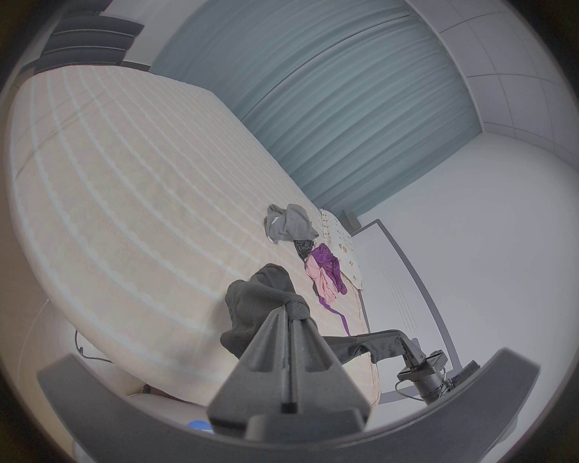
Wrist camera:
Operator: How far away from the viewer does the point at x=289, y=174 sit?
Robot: The point at x=289, y=174 sits about 166.3 centimeters away.
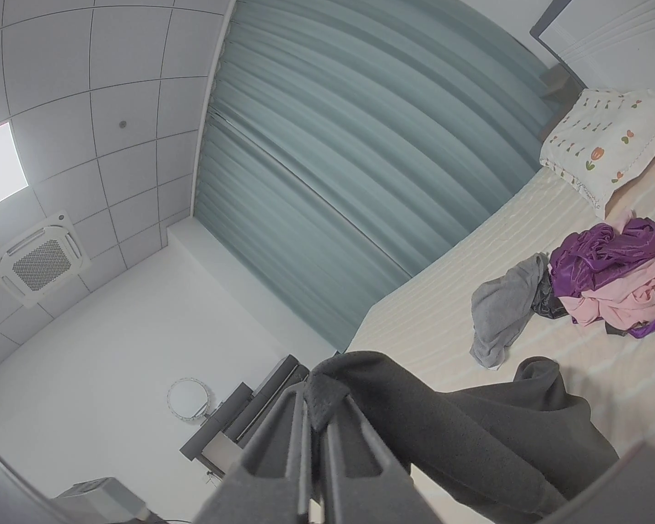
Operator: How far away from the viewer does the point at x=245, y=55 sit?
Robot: The point at x=245, y=55 sits about 154.8 centimeters away.
